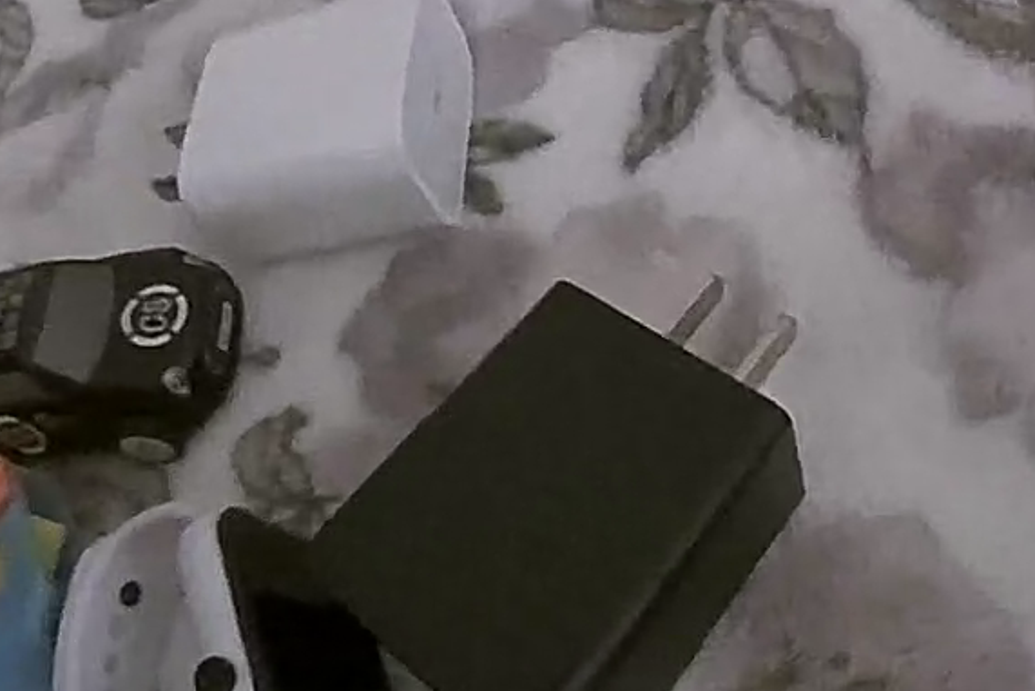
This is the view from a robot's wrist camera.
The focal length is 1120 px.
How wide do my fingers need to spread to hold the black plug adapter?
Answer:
approximately 5.0 centimetres
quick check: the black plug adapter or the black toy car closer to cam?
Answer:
the black plug adapter
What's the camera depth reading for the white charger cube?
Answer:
approximately 16.7 centimetres
